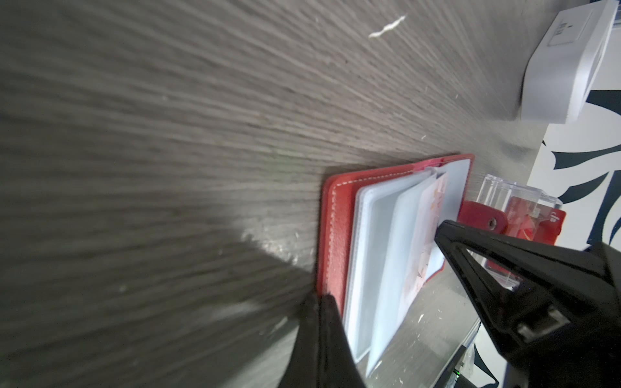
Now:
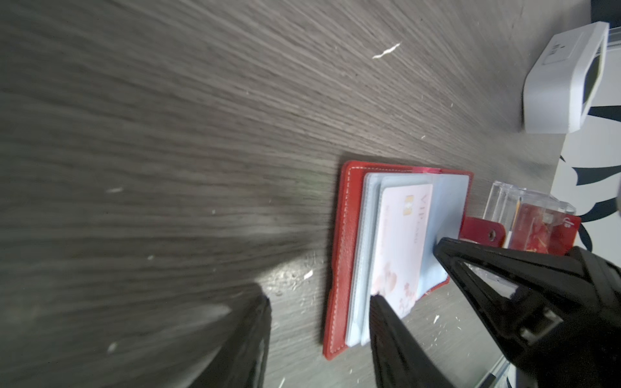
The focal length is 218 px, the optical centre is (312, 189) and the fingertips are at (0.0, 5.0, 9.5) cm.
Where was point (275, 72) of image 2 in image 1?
[215, 61]
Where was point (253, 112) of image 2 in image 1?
[180, 128]
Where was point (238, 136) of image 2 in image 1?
[157, 169]
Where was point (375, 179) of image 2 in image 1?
[371, 196]
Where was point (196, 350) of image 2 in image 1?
out of view
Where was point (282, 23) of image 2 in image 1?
out of view
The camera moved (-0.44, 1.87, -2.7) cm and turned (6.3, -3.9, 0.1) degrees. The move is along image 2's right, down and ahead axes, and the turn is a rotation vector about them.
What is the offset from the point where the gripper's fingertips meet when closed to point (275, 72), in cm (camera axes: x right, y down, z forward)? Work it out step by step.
In image 1: (215, 61)
Lens distortion: small
Without the rotation = (215, 61) rotated by (-6.3, 3.9, -0.1) degrees = (237, 94)
Disparity in x = 237 − 275 = -38 px
Pixels from centre = 237 − 312 = -75 px
Depth = (focal length × move right − pixels from centre × move ahead) / disparity = (218 × (-0.44) − (-75) × (-2.7)) / (-38) = (-95.92 − 202.5) / (-38) = -298.42 / (-38) = 7.9 cm
Right of the camera ≈ -1.4 cm
Down from the camera ≈ -4.0 cm
From the fingertips = (right, down, depth) − fingertips = (-1.4, -4.0, 7.9) − (0.0, 5.0, 9.5) = (-1.4, -9.0, -1.6) cm
If I closed now, would that point be between the fingertips? no
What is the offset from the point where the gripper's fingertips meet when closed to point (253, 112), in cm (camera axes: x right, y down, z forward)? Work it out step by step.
In image 1: (180, 128)
Lens distortion: small
Without the rotation = (180, 128) rotated by (-6.3, 3.9, -0.1) degrees = (202, 155)
Disparity in x = 202 − 253 = -51 px
Pixels from centre = 202 − 312 = -110 px
Depth = (focal length × move right − pixels from centre × move ahead) / disparity = (218 × (-0.44) − (-110) × (-2.7)) / (-51) = (-95.92 − 297) / (-51) = -392.92 / (-51) = 7.7 cm
Right of the camera = (x − centre x) × depth / focal length = (253 − 312) × 7.7 / 218 = -2.1 cm
Down from the camera = (y − centre y) × depth / focal length = (112 − 189) × 7.7 / 218 = -2.7 cm
From the fingertips = (right, down, depth) − fingertips = (-2.1, -2.7, 7.7) − (0.0, 5.0, 9.5) = (-2.1, -7.7, -1.8) cm
If I closed now, would that point be between the fingertips? no
